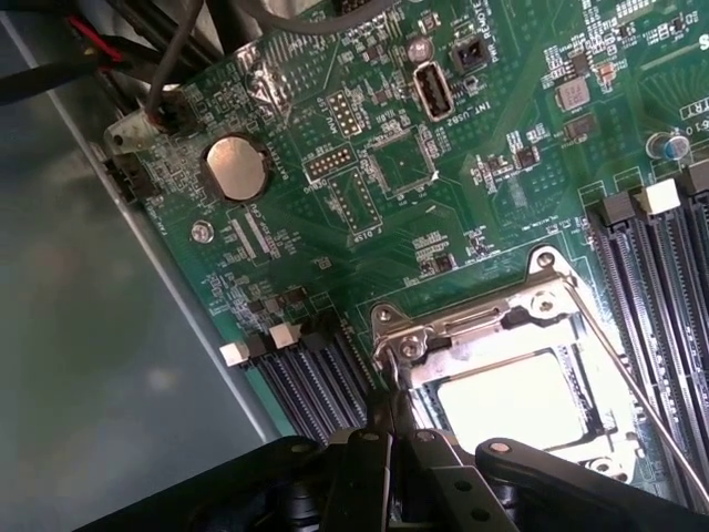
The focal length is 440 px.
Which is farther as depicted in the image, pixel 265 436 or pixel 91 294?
pixel 265 436

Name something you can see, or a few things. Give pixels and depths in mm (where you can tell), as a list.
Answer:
- green motherboard [366,166]: 137 mm
- thin wire lever [636,388]
- cpu [514,401]: 150 mm

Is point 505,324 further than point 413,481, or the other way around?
point 505,324

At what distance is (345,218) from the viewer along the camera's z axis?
144 millimetres

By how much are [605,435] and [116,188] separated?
0.619 feet

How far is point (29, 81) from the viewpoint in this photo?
10.1 centimetres

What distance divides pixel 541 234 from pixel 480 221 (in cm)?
1.9

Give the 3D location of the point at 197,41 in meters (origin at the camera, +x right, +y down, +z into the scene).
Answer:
(-0.052, -0.076, 0.143)

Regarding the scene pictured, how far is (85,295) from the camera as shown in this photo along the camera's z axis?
12.2cm

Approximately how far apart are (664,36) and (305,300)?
0.13 m

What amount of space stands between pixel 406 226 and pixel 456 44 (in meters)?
0.05

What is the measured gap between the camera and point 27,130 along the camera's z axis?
4.84 inches

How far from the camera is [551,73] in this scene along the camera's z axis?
0.12m

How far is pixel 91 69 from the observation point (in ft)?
0.37

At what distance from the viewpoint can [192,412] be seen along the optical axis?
0.14 meters

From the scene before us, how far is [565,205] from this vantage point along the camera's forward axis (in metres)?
0.13

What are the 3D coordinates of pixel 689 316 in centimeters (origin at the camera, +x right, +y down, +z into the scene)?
(10.5, 1.4, 13.5)
